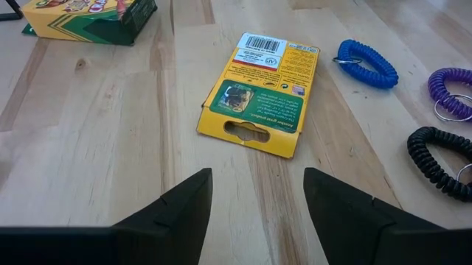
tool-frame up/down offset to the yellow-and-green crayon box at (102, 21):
up by 78 mm
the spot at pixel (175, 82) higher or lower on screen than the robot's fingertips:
higher
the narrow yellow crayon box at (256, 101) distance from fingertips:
76 mm
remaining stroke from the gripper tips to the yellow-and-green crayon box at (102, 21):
131 mm
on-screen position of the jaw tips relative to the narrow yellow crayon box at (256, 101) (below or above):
below
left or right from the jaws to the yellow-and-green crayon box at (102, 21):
left
